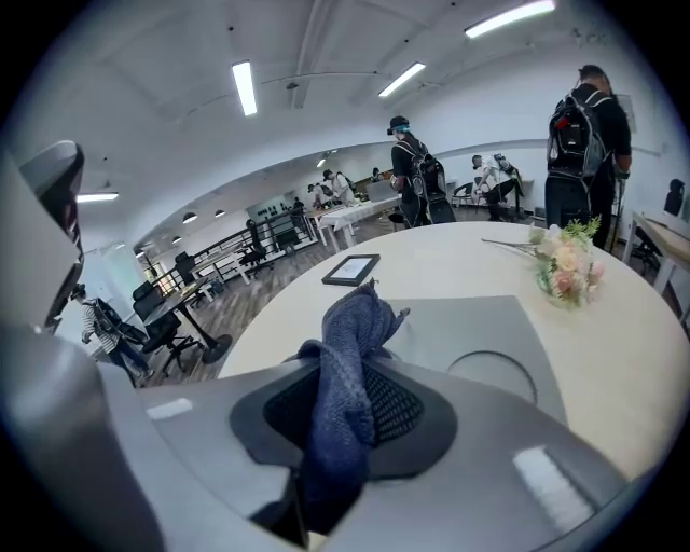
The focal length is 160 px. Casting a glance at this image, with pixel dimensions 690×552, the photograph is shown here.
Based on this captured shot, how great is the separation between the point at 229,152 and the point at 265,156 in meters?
0.838

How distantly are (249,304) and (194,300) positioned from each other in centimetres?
191.1

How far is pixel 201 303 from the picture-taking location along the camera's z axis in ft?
8.963

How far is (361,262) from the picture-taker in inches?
18.02

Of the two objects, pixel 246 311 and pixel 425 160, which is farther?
pixel 246 311

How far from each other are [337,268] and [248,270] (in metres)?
3.565

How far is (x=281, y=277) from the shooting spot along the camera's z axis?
8.826ft

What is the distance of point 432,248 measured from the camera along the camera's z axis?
0.439 meters

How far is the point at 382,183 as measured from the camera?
186.4 centimetres

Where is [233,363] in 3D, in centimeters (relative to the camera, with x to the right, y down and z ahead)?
(-21.5, 17.1, 25.4)

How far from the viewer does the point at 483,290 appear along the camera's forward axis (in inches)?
9.44

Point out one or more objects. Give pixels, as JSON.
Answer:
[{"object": "dark blue knitted cloth", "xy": [347, 334]}]

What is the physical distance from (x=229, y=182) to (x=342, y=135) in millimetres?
2917

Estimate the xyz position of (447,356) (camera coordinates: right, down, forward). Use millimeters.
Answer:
(136, 108, 181)

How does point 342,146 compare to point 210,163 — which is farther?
point 342,146

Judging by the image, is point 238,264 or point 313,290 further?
point 238,264

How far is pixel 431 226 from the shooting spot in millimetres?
622

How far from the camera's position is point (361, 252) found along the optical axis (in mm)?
562
